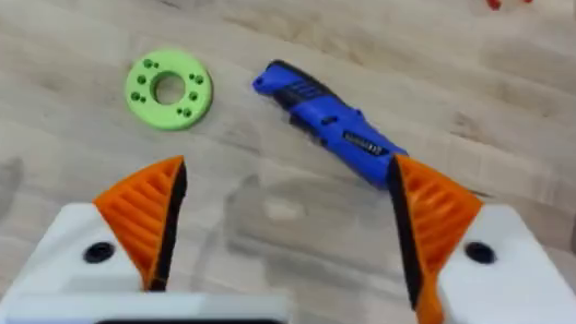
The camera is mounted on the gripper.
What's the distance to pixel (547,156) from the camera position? 47.1 cm.
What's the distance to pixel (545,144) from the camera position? 47.2 cm.
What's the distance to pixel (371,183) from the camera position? 43.9 cm.
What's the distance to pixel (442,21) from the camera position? 47.3 cm.
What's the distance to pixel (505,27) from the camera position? 47.9 cm.
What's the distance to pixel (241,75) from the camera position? 44.8 cm.
